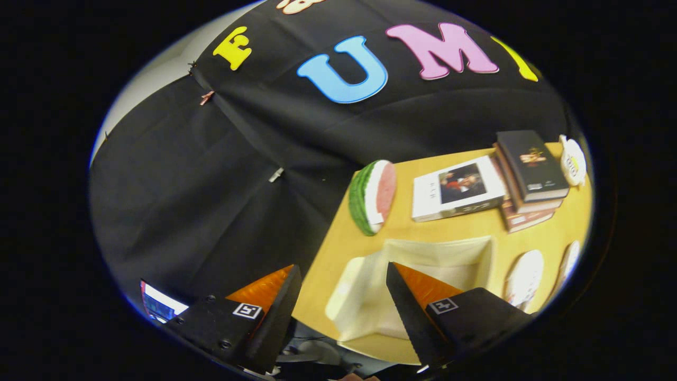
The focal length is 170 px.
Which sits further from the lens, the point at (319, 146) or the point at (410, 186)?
The point at (319, 146)

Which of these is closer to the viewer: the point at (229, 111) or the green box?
This photo doesn't show any green box.

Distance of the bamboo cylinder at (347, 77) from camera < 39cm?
No bamboo cylinder in view, so I can't say.

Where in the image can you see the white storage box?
(423, 265)

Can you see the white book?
Yes

